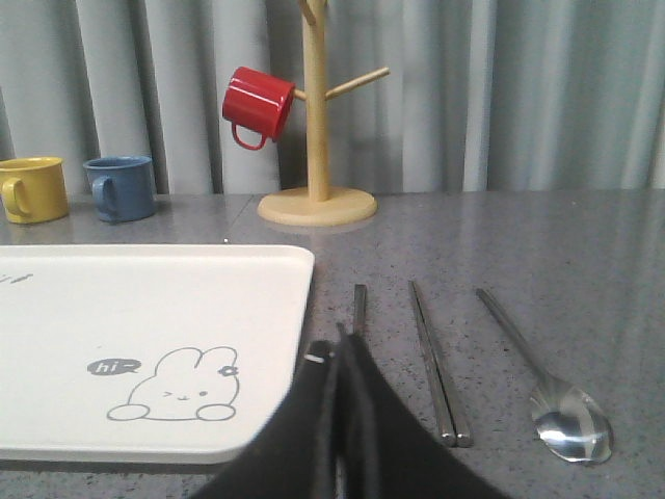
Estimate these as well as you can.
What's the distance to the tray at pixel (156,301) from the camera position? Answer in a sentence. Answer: The depth is 15.6 inches.
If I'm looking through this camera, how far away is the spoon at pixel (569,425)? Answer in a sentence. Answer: The camera is 10.1 inches from the spoon at pixel (569,425).
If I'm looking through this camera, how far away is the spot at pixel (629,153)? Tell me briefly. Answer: Close to 27.5 inches.
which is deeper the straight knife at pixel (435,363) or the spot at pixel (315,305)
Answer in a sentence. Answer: The spot at pixel (315,305) is the farther one.
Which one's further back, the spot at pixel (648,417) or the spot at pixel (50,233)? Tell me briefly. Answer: Probably the spot at pixel (50,233).
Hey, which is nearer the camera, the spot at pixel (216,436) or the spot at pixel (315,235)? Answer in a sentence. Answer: The closer one is the spot at pixel (216,436).
